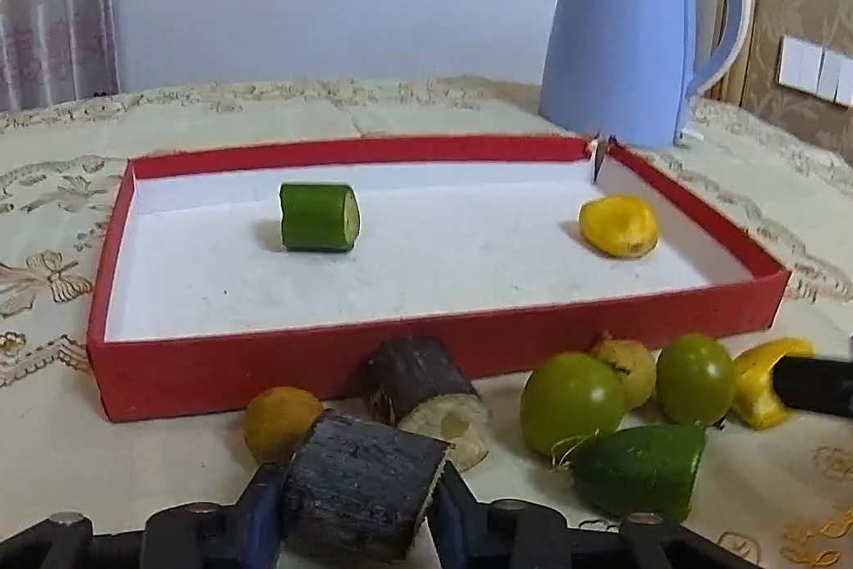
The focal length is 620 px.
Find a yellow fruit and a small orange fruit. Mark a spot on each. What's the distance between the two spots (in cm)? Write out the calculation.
Yellow fruit: pixel (617, 225), depth ≈ 31.2 cm
Small orange fruit: pixel (277, 421), depth ≈ 17.9 cm
Difference in the image plane ≈ 18.5 cm
Depth difference = 31.2 - 17.9 = 13.3 cm
Total distance = sqrt(difference in the image plane^2 + depth difference^2) = sqrt(18.5^2 + 13.3^2) = 22.8 cm
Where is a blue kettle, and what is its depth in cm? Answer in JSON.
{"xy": [632, 29], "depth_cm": 47.9}
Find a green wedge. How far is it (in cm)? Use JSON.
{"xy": [641, 470], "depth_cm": 15.9}
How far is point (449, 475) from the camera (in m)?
0.13
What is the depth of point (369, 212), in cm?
34.3
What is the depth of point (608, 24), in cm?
48.6
